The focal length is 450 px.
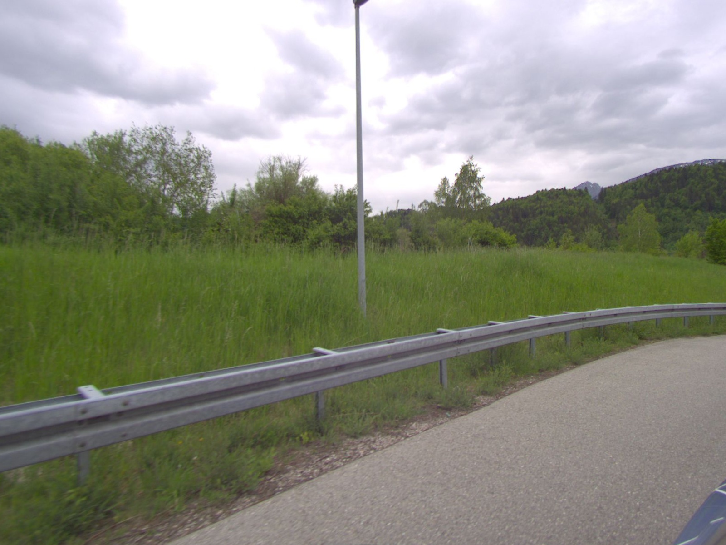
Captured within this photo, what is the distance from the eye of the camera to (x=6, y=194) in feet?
31.0

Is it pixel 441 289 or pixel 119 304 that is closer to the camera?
pixel 119 304

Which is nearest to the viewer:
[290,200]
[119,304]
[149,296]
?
[119,304]

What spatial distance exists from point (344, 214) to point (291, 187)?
131 inches

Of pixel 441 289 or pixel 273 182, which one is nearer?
pixel 441 289

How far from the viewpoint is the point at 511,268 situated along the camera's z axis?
14.2 metres

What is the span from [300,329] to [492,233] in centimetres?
2325

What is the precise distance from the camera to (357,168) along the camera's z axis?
8.19m

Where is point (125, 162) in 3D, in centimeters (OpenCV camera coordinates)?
(-766, -342, 1460)

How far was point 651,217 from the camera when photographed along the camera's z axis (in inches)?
2389

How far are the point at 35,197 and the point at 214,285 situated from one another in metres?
5.91

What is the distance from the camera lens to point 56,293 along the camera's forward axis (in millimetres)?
5801

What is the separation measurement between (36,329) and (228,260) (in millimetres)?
4491

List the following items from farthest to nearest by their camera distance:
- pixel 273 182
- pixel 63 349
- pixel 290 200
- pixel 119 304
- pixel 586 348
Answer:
pixel 273 182
pixel 290 200
pixel 586 348
pixel 119 304
pixel 63 349

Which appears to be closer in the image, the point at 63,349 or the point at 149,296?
the point at 63,349

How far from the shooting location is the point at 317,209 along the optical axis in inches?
651

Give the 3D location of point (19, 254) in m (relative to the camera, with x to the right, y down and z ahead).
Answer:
(-5.11, -0.26, 6.75)

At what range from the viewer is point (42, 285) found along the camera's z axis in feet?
18.0

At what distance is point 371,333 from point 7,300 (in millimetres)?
4892

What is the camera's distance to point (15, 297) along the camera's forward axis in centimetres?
541

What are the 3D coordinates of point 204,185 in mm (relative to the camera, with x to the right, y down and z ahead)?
(-5691, -2993, 16206)

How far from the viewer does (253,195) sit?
59.7 ft

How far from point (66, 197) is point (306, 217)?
299 inches
